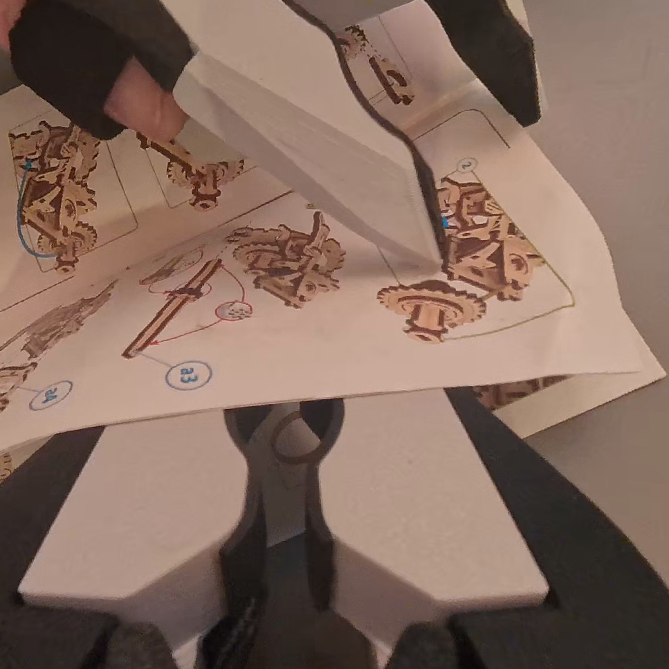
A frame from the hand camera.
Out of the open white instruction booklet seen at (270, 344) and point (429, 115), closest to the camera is the open white instruction booklet seen at (270, 344).
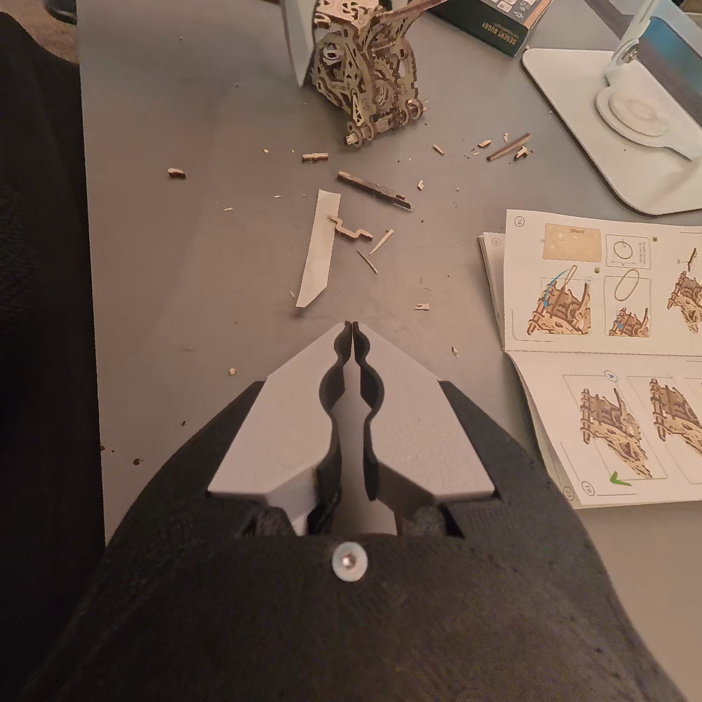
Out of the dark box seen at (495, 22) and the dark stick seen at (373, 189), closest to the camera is the dark stick.
